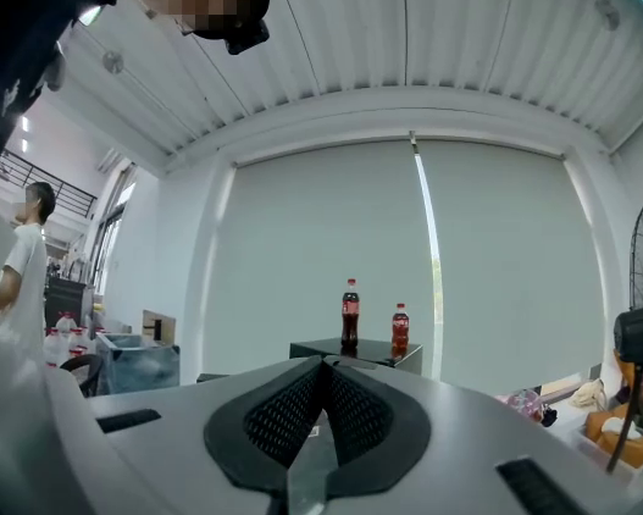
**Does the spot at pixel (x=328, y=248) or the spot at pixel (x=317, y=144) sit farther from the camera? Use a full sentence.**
Between the spot at pixel (x=317, y=144) and the spot at pixel (x=328, y=248), the one that lies farther from the camera is the spot at pixel (x=317, y=144).

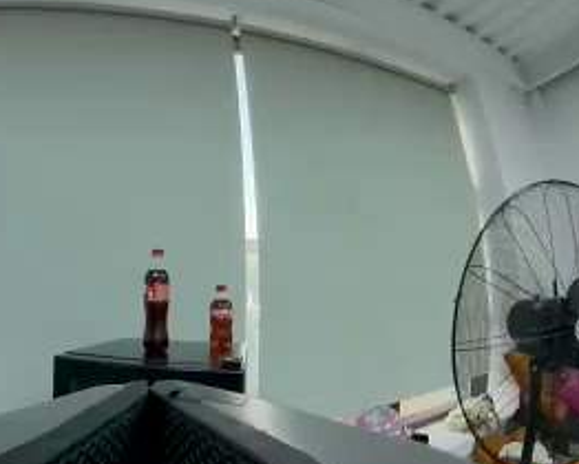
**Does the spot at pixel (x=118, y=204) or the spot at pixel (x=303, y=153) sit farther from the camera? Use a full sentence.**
Between the spot at pixel (x=303, y=153) and the spot at pixel (x=118, y=204), the one that lies farther from the camera is the spot at pixel (x=303, y=153).

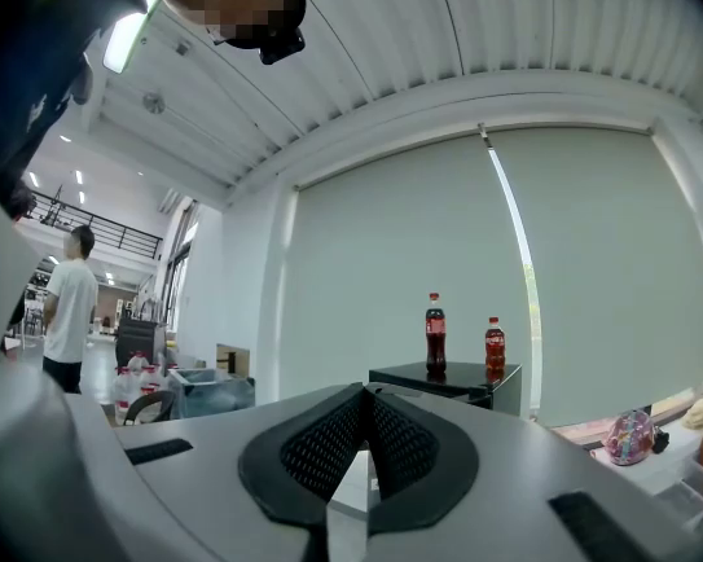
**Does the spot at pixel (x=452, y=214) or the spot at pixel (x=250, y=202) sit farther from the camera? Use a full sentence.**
Between the spot at pixel (x=250, y=202) and the spot at pixel (x=452, y=214), the one that lies farther from the camera is the spot at pixel (x=250, y=202).

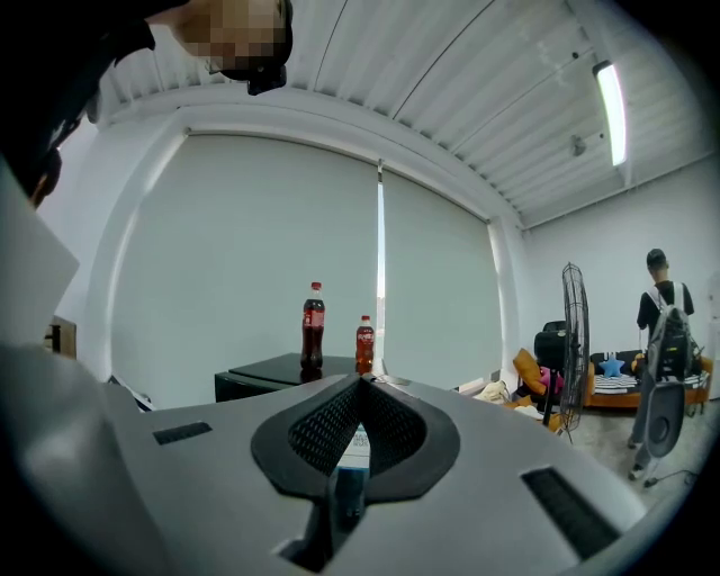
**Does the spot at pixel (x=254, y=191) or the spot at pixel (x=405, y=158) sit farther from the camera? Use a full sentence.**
Between the spot at pixel (x=405, y=158) and the spot at pixel (x=254, y=191), the one that lies farther from the camera is the spot at pixel (x=405, y=158).

